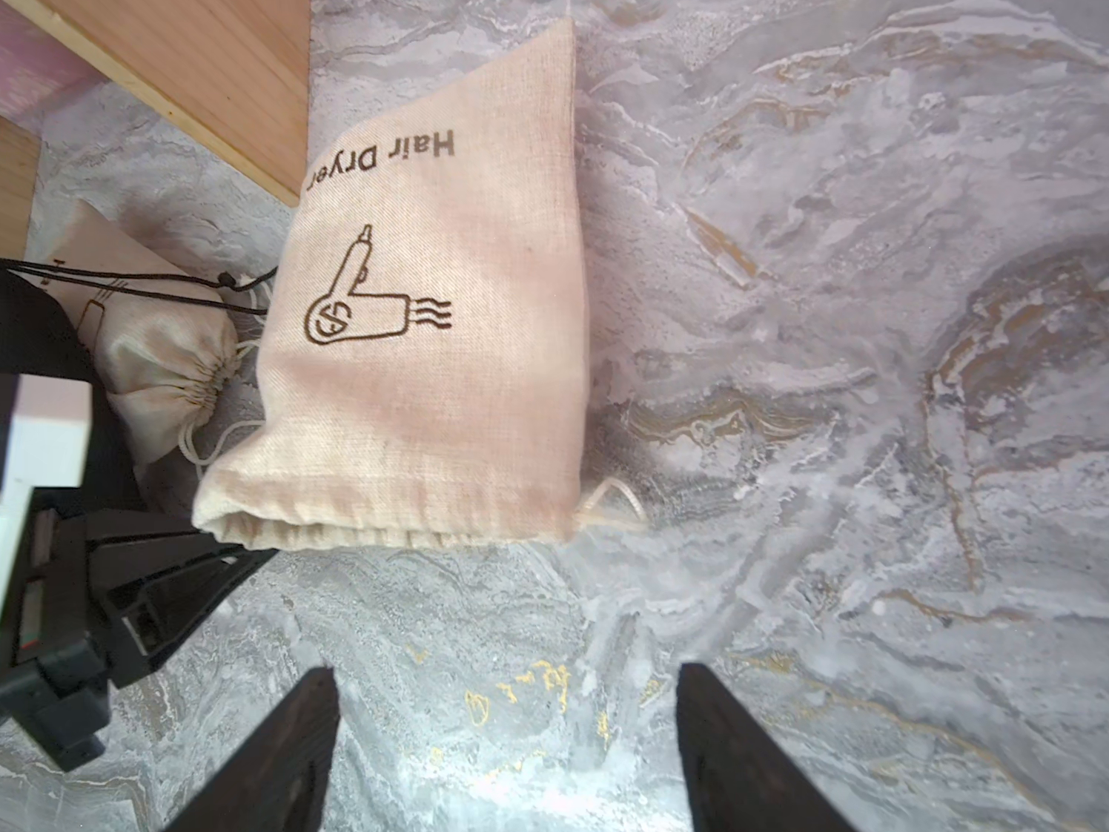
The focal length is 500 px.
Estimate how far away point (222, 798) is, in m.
0.064
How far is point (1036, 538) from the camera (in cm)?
18.6
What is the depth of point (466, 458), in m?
0.203
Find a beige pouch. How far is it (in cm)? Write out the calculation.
Position in the image: (421, 361)
Edge pixels: (386, 114), (392, 545)
Size in pixels = √((392 - 386)² + (545 - 114)²) = 431 px
True size ≈ 20.4 cm
Distance = focal length × true size / size in pixels = 500 × 20.4 / 431 = 23.7 cm
